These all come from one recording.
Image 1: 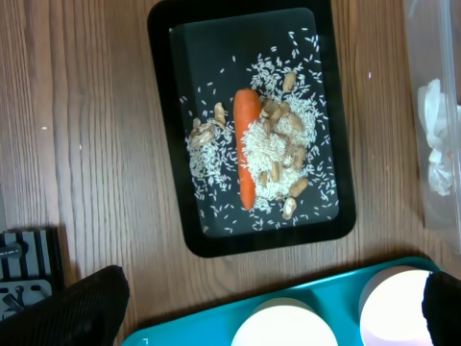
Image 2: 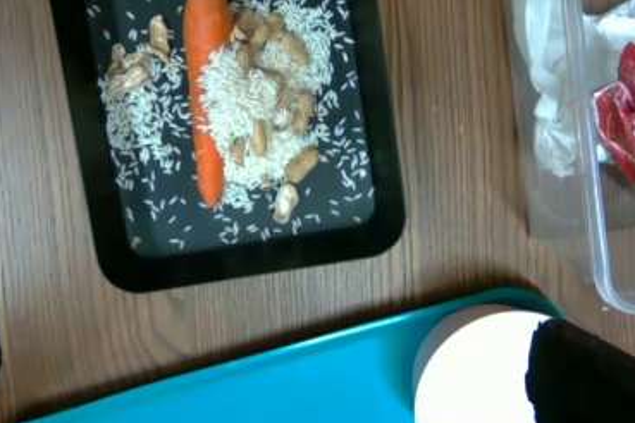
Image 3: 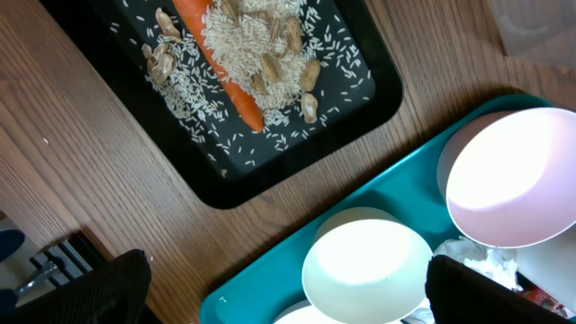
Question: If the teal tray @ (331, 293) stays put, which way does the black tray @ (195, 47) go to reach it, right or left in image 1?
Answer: right

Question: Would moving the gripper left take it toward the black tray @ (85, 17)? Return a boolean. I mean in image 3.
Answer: true

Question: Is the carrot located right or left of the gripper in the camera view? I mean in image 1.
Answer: left

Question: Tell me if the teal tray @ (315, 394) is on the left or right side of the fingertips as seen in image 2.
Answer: right

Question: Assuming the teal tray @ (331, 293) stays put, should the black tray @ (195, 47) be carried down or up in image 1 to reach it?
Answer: down

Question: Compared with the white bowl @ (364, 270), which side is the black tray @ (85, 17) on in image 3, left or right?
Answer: left

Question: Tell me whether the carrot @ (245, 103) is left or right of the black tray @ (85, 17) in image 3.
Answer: right

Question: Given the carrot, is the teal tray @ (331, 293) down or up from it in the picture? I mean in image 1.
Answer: down

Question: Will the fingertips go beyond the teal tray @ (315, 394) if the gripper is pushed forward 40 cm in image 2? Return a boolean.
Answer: true

